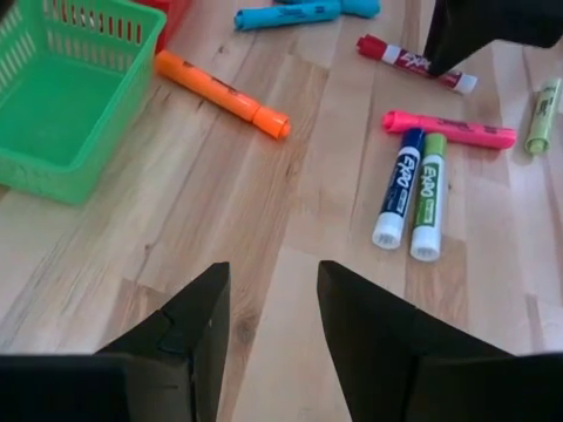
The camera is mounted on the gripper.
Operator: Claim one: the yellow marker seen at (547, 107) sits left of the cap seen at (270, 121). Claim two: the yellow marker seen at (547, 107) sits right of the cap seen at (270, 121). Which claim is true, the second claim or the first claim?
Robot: the second claim
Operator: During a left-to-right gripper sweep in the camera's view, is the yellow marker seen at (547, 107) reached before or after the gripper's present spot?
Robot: after
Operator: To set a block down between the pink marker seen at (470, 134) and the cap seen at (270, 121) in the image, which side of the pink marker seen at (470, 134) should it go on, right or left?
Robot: left
